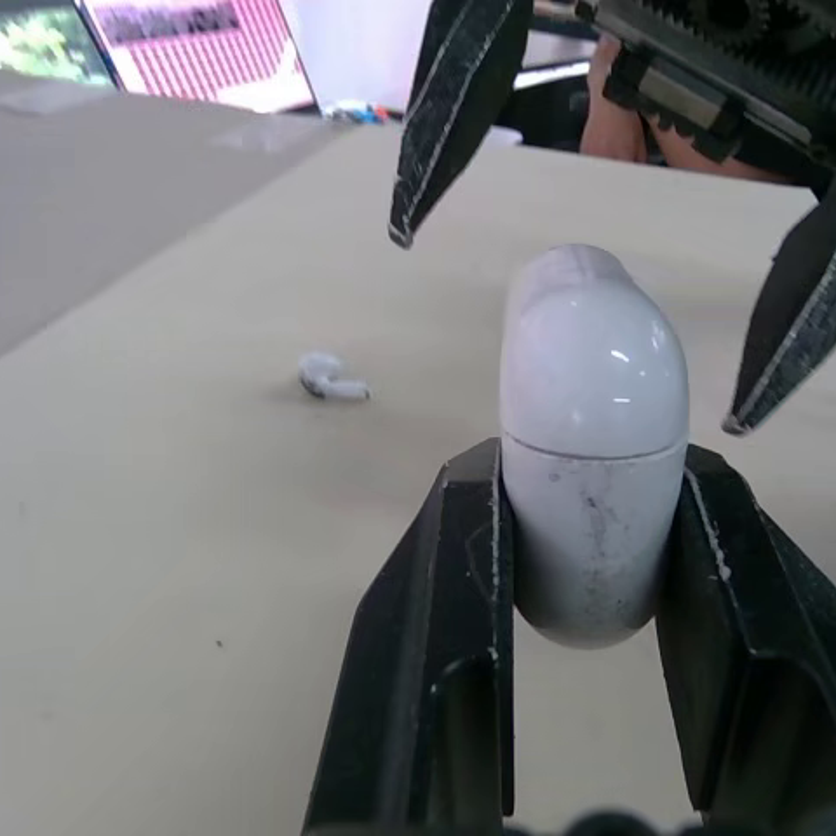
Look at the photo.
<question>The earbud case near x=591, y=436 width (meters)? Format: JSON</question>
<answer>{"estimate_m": 0.019}</answer>
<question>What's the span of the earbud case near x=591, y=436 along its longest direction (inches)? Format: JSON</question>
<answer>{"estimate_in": 1.8}</answer>
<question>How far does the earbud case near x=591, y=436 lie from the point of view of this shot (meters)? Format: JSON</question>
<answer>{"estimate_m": 0.067}</answer>
